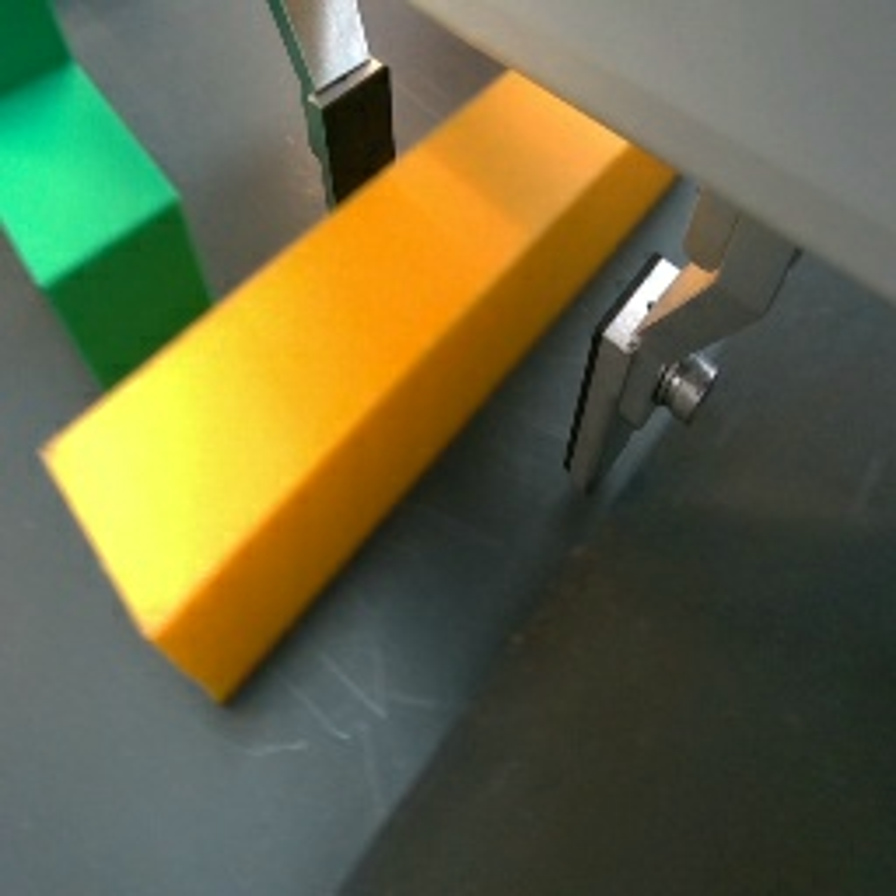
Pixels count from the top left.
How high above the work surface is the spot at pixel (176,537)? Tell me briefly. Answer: Its height is 36 millimetres.
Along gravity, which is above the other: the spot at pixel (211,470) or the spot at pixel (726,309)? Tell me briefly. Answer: The spot at pixel (726,309) is higher.
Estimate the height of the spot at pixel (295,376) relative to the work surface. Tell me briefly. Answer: It's 36 millimetres up.
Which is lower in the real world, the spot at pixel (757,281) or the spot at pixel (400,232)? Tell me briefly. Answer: The spot at pixel (400,232) is lower.
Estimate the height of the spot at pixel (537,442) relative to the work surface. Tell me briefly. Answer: It's 0 millimetres up.
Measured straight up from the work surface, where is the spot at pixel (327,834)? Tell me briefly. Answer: It's 0 millimetres up.
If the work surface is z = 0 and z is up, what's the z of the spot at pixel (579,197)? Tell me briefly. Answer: Its height is 36 millimetres.
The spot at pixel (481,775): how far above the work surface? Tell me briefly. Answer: Its height is 19 millimetres.
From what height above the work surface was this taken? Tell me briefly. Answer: It's 123 millimetres up.
